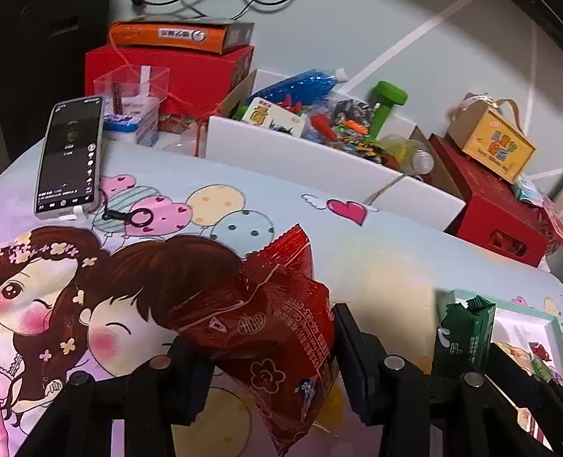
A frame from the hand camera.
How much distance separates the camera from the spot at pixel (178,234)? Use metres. 0.247
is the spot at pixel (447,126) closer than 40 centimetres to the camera no
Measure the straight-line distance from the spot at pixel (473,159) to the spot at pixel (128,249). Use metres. 0.711
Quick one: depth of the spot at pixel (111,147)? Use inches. 12.4
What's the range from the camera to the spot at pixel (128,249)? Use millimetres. 219
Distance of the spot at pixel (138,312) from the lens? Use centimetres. 18.4
